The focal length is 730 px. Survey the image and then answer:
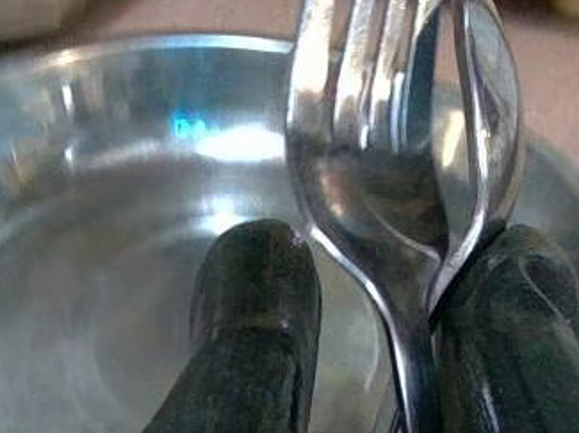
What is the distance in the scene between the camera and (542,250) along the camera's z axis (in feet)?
0.308

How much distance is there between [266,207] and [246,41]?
1.68 inches

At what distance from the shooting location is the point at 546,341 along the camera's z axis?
0.070 metres

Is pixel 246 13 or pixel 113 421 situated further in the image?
pixel 246 13

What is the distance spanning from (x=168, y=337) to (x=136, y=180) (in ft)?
0.138

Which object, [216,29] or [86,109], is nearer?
[86,109]

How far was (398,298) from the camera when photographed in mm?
93

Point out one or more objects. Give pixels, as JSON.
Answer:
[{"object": "steel fork", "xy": [373, 91]}]

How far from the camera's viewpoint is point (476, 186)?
10.1 centimetres

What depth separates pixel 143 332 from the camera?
156mm

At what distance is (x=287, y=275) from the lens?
0.294 feet

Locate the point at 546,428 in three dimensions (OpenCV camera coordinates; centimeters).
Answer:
(2.2, 1.8, 6.0)

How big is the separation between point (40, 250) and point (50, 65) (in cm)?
4.3

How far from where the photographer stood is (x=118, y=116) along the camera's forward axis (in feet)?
0.578

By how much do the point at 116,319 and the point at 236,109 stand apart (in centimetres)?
6.2

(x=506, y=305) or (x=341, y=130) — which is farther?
(x=341, y=130)

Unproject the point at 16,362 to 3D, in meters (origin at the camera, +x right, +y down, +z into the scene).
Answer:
(-0.054, 0.029, 0.144)

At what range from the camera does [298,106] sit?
4.59 inches
